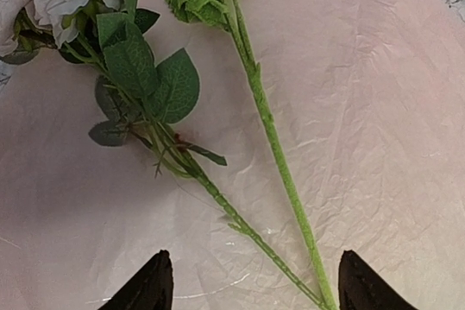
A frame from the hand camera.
alignment offset from the gripper axis to the paper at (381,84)	right by 12.0 cm and up by 0.8 cm
jaw tips to the paper forward along the tool axis	18.2 cm
